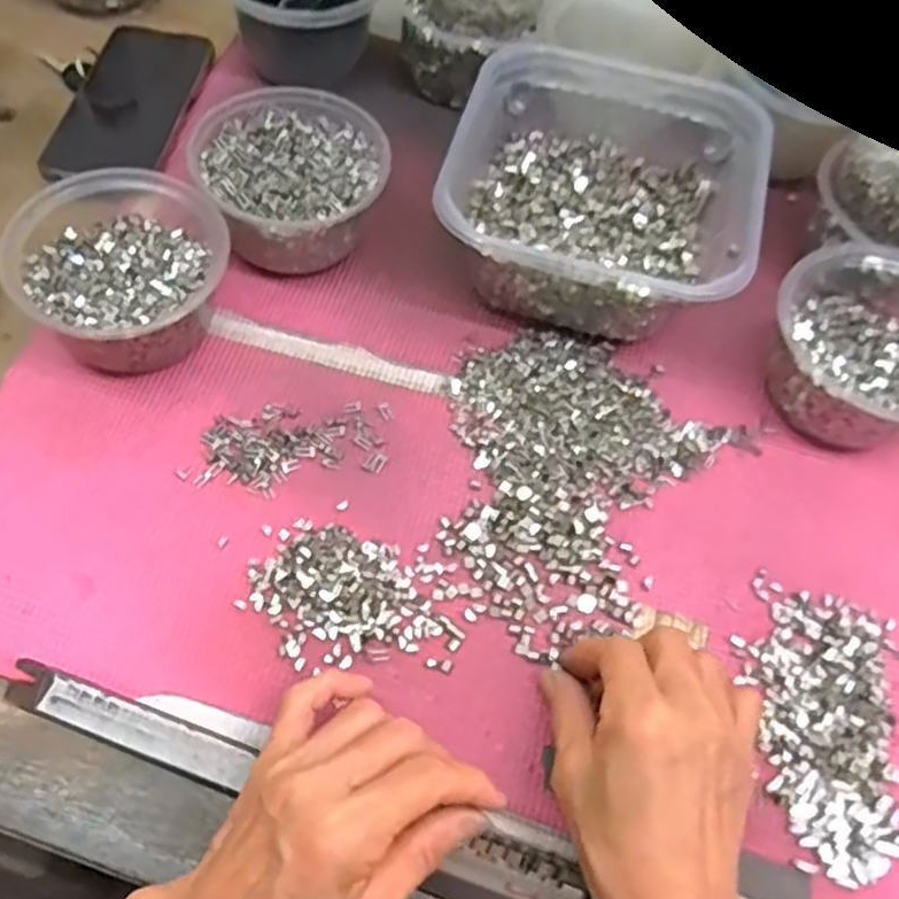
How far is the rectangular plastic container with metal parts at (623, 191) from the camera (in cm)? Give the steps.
Edges: (441, 166), (761, 237)
Real size ≈ 19.7 cm
Size in pixels = √((761 − 441)² + (237 − 166)²) = 328 px
Focal length ≈ 800 px
Depth = focal length × real size ÷ size in pixels = 800 × 19.7 ÷ 328 = 48.0 cm
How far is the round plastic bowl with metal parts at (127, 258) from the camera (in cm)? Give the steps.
Edges: (0, 268), (226, 268)
Real size ≈ 13.0 cm
Size in pixels = 226 − 0 = 226 px
Depth = focal length × real size ÷ size in pixels = 800 × 13.0 ÷ 226 = 46.0 cm
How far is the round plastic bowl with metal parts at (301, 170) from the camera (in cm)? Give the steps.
Edges: (188, 168), (390, 168)
Real size ≈ 12.4 cm
Size in pixels = 390 − 188 = 202 px
Depth = focal length × real size ÷ size in pixels = 800 × 12.4 ÷ 202 = 49.1 cm
